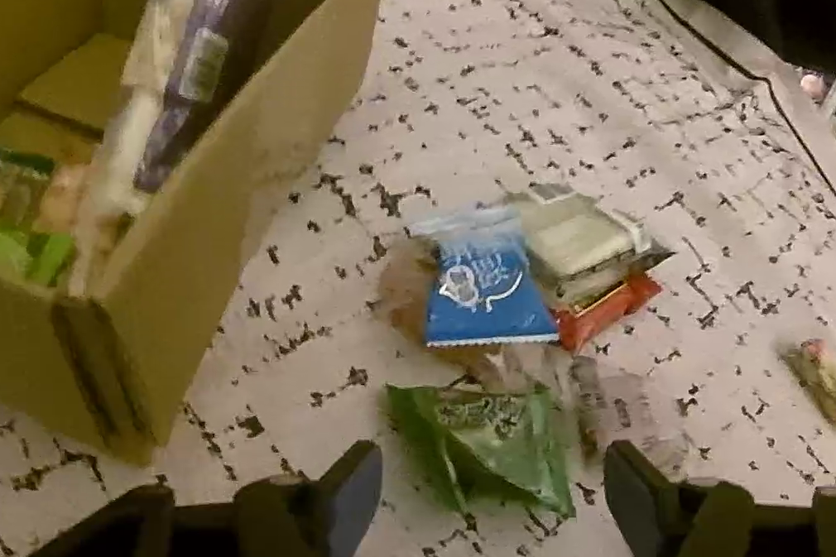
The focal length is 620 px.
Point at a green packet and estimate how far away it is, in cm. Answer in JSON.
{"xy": [478, 444], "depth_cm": 19.0}
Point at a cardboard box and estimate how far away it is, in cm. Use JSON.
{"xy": [22, 26], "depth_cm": 18.9}
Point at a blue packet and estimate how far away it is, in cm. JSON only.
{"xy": [487, 298], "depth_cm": 21.6}
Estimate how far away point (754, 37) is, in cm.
46.0
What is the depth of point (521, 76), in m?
0.358
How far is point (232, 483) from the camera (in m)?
0.175
